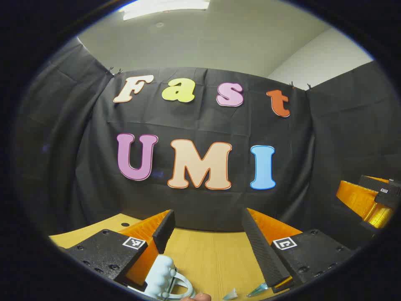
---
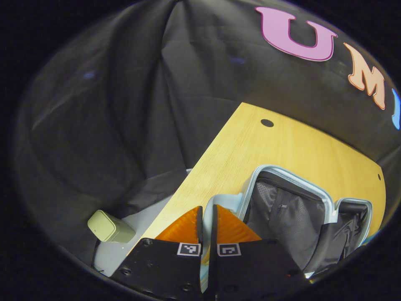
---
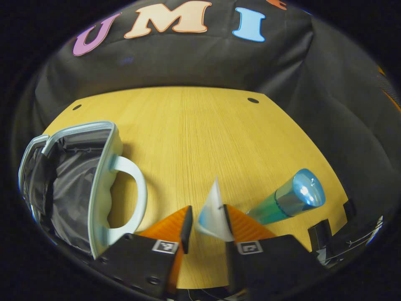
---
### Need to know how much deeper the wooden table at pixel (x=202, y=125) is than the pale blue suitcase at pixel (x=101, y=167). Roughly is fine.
20 cm.

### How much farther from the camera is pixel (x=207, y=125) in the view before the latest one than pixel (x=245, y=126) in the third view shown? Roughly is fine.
36 cm.

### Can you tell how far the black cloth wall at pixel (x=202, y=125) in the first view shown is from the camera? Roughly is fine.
71 cm.

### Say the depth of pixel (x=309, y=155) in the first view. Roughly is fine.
65 cm.

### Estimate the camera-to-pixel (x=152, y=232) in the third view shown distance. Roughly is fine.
8 cm.

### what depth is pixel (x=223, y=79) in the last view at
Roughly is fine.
54 cm.

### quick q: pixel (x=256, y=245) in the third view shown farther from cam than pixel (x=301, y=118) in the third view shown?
No.

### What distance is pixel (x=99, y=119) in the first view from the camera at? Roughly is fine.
75 cm.

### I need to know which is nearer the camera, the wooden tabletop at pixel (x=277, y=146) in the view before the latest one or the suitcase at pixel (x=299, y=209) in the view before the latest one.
The suitcase.

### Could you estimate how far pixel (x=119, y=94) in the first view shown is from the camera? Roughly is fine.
78 cm.

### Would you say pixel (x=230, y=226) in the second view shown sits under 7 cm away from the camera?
No.

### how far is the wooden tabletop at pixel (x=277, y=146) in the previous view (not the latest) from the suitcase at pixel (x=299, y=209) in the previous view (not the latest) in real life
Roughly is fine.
24 cm.

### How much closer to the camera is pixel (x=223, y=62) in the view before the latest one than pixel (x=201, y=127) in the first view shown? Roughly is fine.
27 cm.

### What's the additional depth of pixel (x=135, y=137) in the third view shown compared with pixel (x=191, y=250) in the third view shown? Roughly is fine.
16 cm.

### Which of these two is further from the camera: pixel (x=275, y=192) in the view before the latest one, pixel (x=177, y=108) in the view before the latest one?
Pixel (x=177, y=108) in the view before the latest one.

